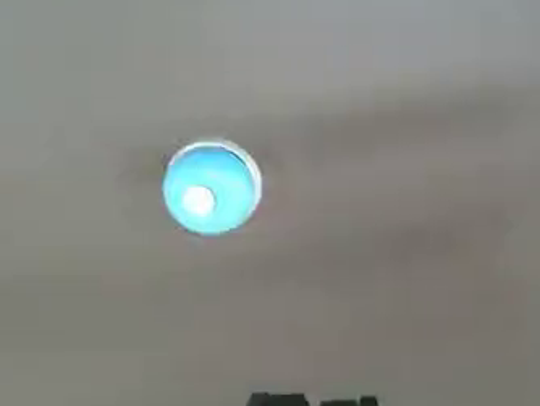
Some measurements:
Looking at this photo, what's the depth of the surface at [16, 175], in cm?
45.9 centimetres, roughly.
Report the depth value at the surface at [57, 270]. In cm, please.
Its depth is about 47.7 centimetres.
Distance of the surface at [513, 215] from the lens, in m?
It's roughly 0.409 metres from the lens.
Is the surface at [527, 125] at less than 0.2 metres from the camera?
No.
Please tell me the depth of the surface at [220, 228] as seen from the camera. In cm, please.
41.6 centimetres or so.
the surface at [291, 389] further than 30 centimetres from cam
Yes.
